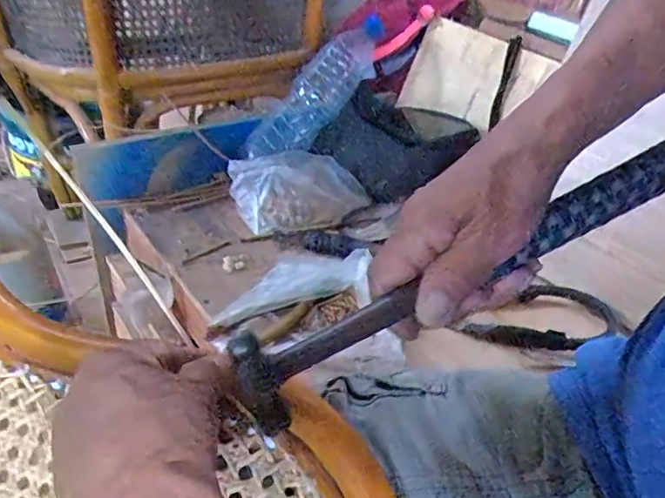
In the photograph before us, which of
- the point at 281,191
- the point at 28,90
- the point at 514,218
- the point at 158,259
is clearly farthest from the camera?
the point at 28,90

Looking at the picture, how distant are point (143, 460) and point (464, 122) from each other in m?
0.69

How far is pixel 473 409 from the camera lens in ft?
1.04

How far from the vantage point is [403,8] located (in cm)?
83.9

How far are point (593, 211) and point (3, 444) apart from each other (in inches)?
14.33

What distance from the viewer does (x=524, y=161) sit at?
0.866 feet

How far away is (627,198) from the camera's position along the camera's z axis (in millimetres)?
309

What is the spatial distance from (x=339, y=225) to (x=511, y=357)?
0.908 feet

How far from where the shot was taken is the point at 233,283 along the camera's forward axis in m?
0.58

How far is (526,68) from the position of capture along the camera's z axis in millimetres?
724

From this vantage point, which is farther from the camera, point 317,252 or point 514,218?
point 317,252

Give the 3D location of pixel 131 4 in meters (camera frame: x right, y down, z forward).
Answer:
(-0.298, -0.361, 0.791)

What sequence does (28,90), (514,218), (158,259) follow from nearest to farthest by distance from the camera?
(514,218), (158,259), (28,90)

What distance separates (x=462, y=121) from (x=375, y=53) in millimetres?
178

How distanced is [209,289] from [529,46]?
53.2 cm

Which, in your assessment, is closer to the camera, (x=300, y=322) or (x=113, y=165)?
(x=300, y=322)

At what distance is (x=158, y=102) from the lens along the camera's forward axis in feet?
2.73

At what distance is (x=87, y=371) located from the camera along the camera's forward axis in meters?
0.23

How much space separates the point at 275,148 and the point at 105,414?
593mm

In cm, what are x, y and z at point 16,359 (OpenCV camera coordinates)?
(-19.8, 6.9, 33.6)

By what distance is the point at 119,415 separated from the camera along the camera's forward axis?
20.4 centimetres

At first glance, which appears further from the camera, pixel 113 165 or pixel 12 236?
pixel 12 236

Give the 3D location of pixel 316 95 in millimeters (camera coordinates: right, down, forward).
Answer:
(-22, -218, 760)
